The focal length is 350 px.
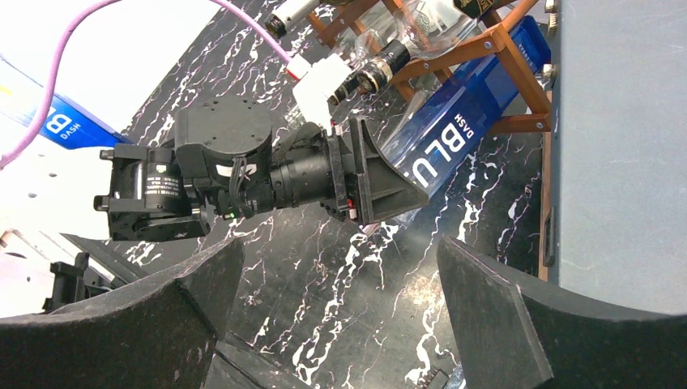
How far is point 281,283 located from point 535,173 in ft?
1.34

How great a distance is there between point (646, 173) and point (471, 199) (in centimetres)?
33.1

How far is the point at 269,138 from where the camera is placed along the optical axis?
0.860 ft

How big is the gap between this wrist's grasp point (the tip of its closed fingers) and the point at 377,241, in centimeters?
38.0

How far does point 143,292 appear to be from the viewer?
3.35 inches

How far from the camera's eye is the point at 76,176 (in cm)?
26.8

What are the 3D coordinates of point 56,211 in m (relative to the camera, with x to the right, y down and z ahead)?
(-0.217, 0.010, 0.261)

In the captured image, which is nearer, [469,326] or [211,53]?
[469,326]

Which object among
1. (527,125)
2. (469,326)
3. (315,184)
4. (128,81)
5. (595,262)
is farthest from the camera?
(128,81)

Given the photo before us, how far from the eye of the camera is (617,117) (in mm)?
206

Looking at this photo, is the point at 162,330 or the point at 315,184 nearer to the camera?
the point at 162,330

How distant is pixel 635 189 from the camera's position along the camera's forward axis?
0.19 m

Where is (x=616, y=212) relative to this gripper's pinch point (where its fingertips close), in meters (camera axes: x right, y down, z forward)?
(0.148, -0.011, 0.036)

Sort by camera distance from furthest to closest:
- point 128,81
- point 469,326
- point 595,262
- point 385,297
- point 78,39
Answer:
point 128,81 → point 78,39 → point 385,297 → point 595,262 → point 469,326

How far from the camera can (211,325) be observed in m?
0.11

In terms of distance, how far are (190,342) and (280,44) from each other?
743 mm

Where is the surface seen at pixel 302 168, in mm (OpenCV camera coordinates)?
(-38, -27, 326)

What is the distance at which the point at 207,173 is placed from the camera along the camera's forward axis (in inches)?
10.85

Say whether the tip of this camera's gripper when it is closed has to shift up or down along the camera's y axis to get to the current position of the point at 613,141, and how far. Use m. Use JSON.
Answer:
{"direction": "up", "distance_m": 0.052}

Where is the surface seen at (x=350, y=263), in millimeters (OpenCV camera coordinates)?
(9, 97, 518)

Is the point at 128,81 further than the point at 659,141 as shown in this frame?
Yes

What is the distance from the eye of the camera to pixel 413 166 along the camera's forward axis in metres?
0.36

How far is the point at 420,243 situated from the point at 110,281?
20.51 inches

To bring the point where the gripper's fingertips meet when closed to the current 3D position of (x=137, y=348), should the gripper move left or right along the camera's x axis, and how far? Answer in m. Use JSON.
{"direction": "left", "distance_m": 0.042}

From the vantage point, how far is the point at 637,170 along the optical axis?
191 millimetres

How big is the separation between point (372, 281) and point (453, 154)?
0.22m

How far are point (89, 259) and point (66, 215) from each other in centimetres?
44.4
